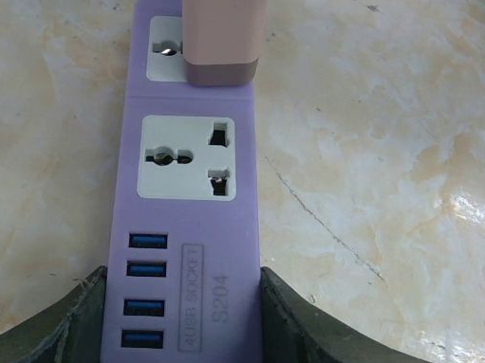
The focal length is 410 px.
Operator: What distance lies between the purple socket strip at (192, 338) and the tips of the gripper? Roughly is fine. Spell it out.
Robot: three centimetres
